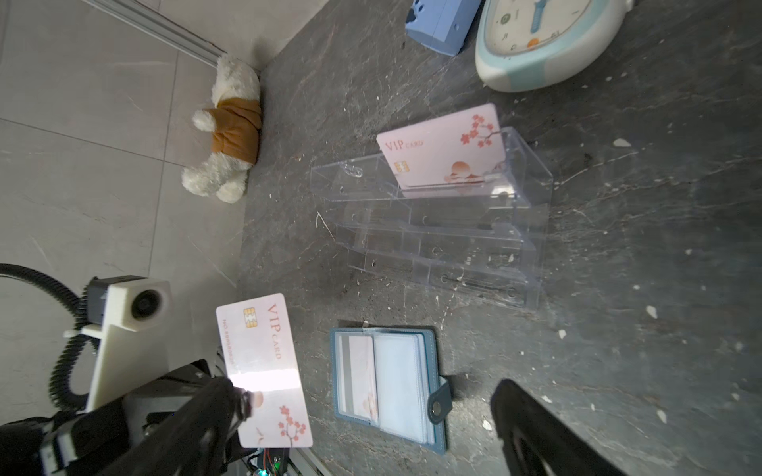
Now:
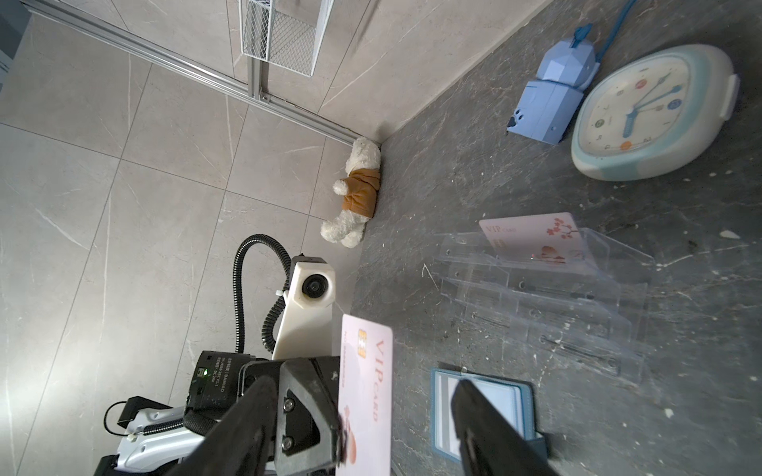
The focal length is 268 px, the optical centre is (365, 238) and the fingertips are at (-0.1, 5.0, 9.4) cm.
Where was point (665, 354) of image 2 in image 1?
[560, 275]
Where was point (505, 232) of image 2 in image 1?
[409, 148]
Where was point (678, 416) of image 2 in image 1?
[570, 336]
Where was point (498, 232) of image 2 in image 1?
[401, 150]
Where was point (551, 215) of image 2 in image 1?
[469, 112]
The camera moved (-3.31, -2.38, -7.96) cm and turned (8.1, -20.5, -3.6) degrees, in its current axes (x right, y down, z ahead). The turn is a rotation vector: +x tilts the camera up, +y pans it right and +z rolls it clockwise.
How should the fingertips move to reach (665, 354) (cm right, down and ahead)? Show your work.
In image 1: (560, 275)
Lens distortion: small
Without the rotation = (560, 275) rotated by (-8.1, 20.5, 3.6) degrees = (781, 366)
Parallax in x = 781 - 665 = 116 px
Pixels from centre = 781 - 365 = 416 px
Depth = (focal length × move right - pixels from centre × move ahead) / parallax = (268 × (-3.31) - 416 × (-7.96)) / 116 = (-887.08 - (-3311.36)) / 116 = 2424.28 / 116 = 20.9 cm
Right of the camera ≈ 23.6 cm
Down from the camera ≈ 8.4 cm
From the fingertips = (right, down, depth) - fingertips = (23.6, 8.4, 20.9) - (-0.1, 5.0, 9.4) = (23.7, 3.4, 11.5) cm
Between the fingers? no
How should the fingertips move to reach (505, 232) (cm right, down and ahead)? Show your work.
In image 1: (409, 148)
Lens distortion: small, but non-square pixels can throw off triangulation
Depth by eye ≈ 24.9 cm
Right of the camera = (x - centre x) × depth / focal length = (505 - 365) × 24.9 / 268 = 13.0 cm
Down from the camera = (y - centre y) × depth / focal length = (232 - 238) × 24.9 / 268 = -0.6 cm
From the fingertips = (right, down, depth) - fingertips = (13.0, -0.6, 24.9) - (-0.1, 5.0, 9.4) = (13.1, -5.6, 15.5) cm
Between the fingers? no
